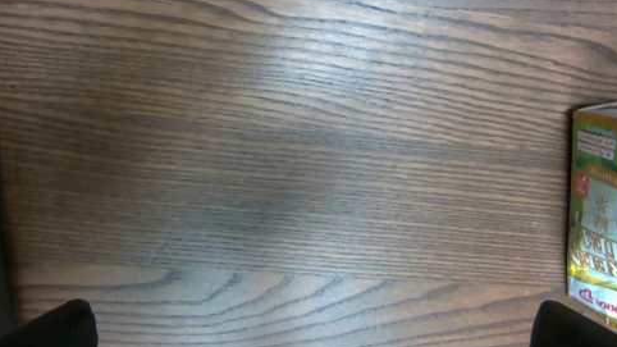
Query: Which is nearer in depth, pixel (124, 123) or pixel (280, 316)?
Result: pixel (124, 123)
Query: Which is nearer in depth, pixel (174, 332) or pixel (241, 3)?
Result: pixel (241, 3)
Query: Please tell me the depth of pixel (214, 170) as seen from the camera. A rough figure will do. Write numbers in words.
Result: twenty-four centimetres
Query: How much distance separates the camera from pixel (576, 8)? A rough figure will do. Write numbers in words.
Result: twenty-three centimetres
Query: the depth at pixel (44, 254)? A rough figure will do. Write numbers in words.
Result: twenty-four centimetres
